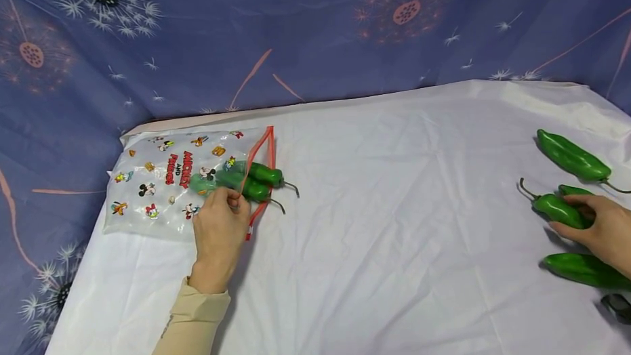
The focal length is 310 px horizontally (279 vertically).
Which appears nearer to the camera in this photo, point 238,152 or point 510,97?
point 238,152

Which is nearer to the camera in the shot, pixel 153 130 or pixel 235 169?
pixel 235 169

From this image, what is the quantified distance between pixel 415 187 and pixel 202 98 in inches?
18.06

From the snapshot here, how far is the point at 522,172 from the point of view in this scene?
0.577 m

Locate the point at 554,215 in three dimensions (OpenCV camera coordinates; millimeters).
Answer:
(363, 64, 500)

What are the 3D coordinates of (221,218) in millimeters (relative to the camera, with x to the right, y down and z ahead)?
(-132, 63, 439)

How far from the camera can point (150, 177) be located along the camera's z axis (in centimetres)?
55.8

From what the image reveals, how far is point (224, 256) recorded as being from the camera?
42.4 cm

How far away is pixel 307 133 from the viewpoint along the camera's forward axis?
0.655m

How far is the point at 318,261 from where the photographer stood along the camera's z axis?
0.514 m

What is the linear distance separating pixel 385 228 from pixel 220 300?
283 millimetres

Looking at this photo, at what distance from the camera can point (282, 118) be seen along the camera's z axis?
26.58 inches

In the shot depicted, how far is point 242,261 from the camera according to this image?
51.5cm

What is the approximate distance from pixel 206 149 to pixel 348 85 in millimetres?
305

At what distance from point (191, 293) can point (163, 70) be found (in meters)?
0.429

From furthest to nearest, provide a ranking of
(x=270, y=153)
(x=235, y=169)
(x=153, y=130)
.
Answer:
(x=153, y=130) → (x=270, y=153) → (x=235, y=169)

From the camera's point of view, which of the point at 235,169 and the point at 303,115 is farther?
the point at 303,115

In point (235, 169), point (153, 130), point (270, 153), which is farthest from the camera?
point (153, 130)

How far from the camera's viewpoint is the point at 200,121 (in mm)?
690

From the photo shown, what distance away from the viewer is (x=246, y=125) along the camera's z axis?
66.3 centimetres

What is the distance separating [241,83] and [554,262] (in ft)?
1.939

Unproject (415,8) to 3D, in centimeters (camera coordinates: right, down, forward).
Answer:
(14.7, -27.6, 45.4)

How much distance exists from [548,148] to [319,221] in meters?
0.439
